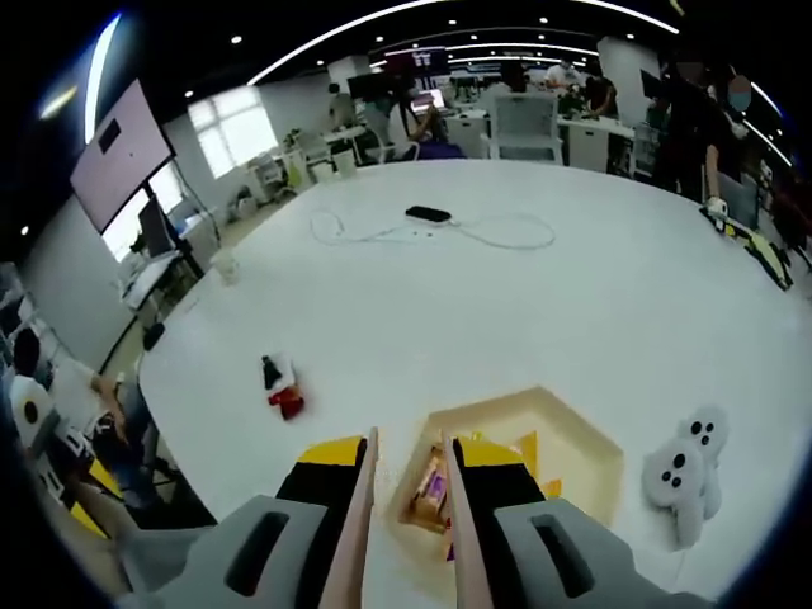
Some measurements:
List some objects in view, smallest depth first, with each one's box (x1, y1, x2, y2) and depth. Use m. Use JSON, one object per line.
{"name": "beige hexagonal tray", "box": [386, 387, 624, 598], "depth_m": 0.181}
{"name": "white paper cup", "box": [211, 249, 239, 285], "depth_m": 0.545}
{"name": "white cable", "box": [310, 209, 557, 251], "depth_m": 0.598}
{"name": "office chair", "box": [487, 93, 563, 165], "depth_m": 1.381}
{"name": "office chair", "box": [297, 131, 330, 165], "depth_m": 3.064}
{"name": "office chair", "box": [247, 154, 296, 203], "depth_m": 3.569}

